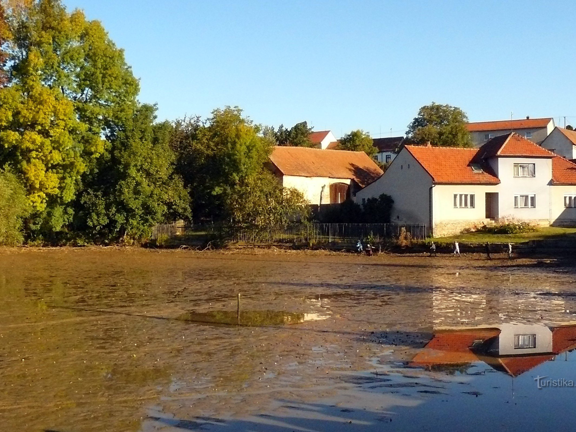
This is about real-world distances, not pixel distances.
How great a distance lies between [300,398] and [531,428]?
350cm

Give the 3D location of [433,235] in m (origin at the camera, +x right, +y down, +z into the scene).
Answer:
(9.06, 1.21, 42.69)

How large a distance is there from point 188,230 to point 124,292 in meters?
24.9

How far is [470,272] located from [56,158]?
2760 cm

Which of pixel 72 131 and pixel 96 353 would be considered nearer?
pixel 96 353

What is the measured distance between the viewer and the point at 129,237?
156ft

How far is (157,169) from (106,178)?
3.54 m

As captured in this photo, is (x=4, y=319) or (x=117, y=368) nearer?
(x=117, y=368)

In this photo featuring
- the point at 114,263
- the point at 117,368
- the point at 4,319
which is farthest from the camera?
the point at 114,263

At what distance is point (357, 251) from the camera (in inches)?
1620

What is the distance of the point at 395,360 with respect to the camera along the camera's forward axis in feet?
44.3

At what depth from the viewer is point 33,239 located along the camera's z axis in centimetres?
4707

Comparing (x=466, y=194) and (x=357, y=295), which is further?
(x=466, y=194)

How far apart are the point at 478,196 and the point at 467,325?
29.5 meters

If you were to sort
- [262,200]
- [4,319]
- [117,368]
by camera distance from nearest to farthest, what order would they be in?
1. [117,368]
2. [4,319]
3. [262,200]

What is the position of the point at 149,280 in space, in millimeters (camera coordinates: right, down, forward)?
(-5689, 2644, 27827)

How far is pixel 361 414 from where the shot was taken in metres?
10.1

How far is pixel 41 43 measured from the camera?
44.1m

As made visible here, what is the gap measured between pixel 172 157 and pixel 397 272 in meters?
24.8

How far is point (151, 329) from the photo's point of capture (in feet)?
54.8

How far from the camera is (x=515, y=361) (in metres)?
13.5

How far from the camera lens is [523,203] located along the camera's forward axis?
4619 centimetres

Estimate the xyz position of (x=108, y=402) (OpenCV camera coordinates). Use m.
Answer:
(-2.83, 2.93, 10.66)
